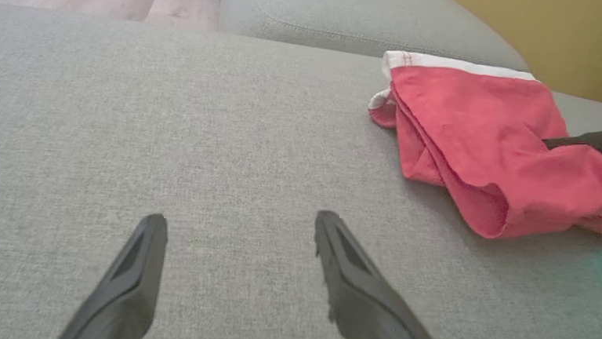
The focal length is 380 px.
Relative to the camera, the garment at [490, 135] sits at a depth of 26.2 cm.
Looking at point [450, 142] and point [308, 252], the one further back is point [450, 142].
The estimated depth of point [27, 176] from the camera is 18.6 cm.
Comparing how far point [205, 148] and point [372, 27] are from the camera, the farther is point [372, 27].
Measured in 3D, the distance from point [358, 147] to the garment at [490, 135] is 8.1 cm.
